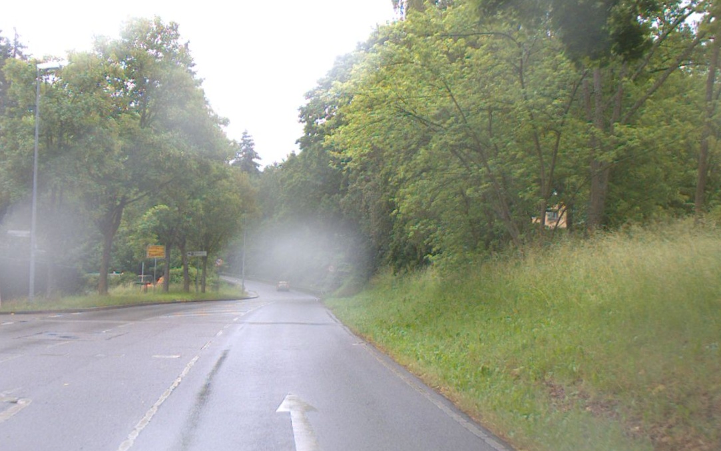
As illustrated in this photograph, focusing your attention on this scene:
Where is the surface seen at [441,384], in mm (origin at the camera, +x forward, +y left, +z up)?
(14636, -1102, -2061)

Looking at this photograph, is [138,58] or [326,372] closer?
[326,372]

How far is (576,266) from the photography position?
21786mm

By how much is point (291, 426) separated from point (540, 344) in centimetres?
881

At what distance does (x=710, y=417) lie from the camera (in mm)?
11300

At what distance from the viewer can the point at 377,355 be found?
19585 mm

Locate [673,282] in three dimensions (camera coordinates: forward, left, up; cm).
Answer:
(1593, -452, -80)

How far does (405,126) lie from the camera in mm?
30149

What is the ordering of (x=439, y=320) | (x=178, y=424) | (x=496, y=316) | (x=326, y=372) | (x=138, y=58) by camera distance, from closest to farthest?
(x=178, y=424)
(x=326, y=372)
(x=496, y=316)
(x=439, y=320)
(x=138, y=58)

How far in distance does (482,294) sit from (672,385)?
16947 millimetres

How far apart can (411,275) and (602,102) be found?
2070cm

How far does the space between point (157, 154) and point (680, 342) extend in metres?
36.9

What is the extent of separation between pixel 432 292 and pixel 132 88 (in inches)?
793

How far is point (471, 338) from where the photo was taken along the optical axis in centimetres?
2260

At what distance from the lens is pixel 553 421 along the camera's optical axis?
36.8 ft

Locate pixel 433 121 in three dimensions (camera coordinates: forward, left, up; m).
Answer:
(28.60, -1.90, 2.60)

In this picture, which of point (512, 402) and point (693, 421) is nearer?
point (693, 421)

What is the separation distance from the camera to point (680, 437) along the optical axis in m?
11.3

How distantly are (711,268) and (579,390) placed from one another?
3272 millimetres

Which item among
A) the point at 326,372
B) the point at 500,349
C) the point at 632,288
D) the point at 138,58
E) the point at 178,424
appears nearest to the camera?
the point at 178,424

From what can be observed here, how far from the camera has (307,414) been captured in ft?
36.5

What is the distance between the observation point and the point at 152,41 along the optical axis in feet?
171
